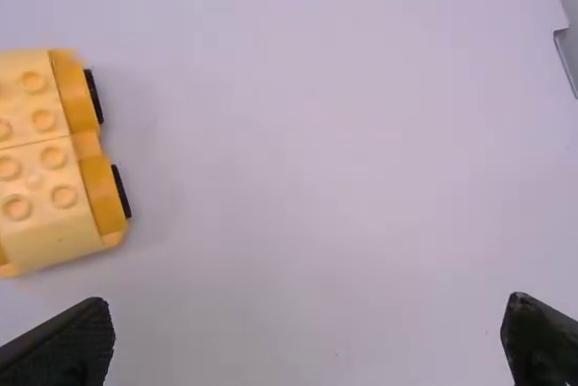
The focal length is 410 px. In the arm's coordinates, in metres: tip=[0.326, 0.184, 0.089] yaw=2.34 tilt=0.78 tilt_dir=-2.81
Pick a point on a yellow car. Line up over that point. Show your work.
Yellow car: at (37, 159)
Spot straight below the gripper: (213, 291)
Offset right in the image ≈ -0.077 m
Offset up in the image ≈ 0.054 m
Image right, in the arm's axes = (cos(yaw), sin(yaw)) = (cos(2.34), sin(2.34)) = (-0.696, 0.718)
Image up, in the arm's axes = (-sin(yaw), cos(yaw)) = (-0.718, -0.696)
Move = offset right × image right + offset up × image up = -0.077 × (-0.696, 0.718) + 0.054 × (-0.718, -0.696) = (0.015, -0.093) m
Target = tip + move = (0.326, 0.184) + (0.015, -0.093) = (0.341, 0.091) m
Length of the move = √(0.015² + (-0.093)²) = 0.094 m
Lined up already (within 0.02 m)? 0.094 ≥ 0.02, so no
